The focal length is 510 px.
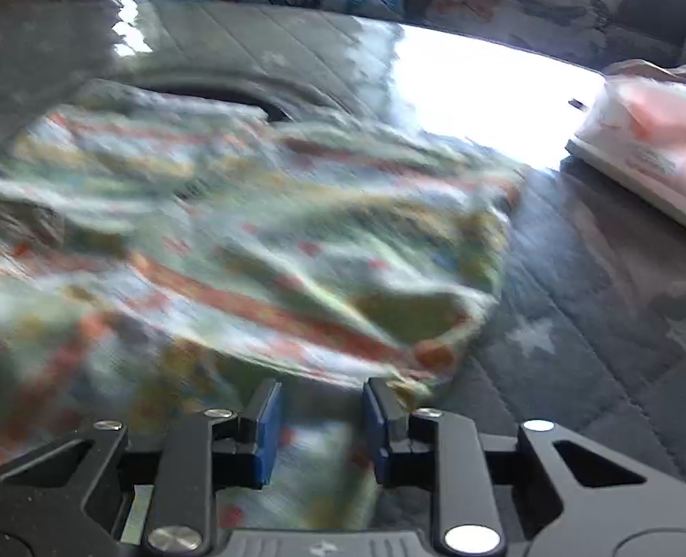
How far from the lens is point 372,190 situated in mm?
273

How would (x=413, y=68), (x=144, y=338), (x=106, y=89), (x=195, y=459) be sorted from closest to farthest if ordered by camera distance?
(x=195, y=459), (x=144, y=338), (x=106, y=89), (x=413, y=68)

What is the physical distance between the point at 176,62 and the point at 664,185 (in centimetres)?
40.6

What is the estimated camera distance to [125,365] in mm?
176

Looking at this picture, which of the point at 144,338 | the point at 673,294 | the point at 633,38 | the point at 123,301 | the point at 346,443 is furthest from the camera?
the point at 633,38

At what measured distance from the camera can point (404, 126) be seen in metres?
0.340

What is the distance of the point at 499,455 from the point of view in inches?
3.38

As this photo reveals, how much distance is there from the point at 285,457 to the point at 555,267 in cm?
16.8

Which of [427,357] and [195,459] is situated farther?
[427,357]

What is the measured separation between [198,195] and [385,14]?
1500mm

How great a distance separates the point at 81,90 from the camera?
375 mm

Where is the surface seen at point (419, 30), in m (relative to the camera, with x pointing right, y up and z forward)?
(0.085, 0.269, 0.501)

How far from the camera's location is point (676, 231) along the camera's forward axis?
10.90 inches

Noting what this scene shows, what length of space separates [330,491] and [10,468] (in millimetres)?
106

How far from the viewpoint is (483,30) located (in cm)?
149.8

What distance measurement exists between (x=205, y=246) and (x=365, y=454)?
0.133m

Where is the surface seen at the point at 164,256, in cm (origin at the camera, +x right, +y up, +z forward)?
(-8.5, 1.0, 23.2)

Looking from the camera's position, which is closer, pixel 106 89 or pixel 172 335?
pixel 172 335

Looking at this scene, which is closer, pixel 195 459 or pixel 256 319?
pixel 195 459

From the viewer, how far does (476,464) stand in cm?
7.7

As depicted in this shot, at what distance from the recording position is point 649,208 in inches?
11.48

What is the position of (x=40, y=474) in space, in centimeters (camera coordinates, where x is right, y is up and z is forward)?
(-5.1, -3.4, 7.1)

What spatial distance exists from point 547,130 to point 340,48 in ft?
0.692
